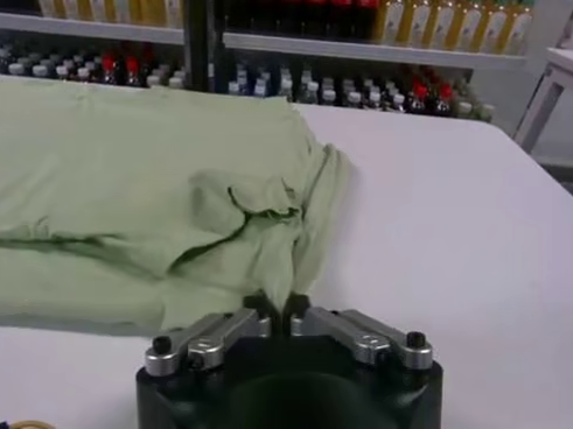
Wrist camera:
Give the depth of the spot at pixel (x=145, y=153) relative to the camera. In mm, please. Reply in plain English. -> The distance between the lens and the spot at pixel (x=145, y=153) is 362 mm.
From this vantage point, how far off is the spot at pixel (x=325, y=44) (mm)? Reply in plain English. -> The range from the camera to the spot at pixel (x=325, y=44) is 1101 mm.
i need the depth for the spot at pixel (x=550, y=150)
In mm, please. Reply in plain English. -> Seen from the camera, the spot at pixel (x=550, y=150) lies at a depth of 1992 mm.
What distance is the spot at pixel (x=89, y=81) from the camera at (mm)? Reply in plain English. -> In camera coordinates, the spot at pixel (x=89, y=81) has a depth of 1175 mm.
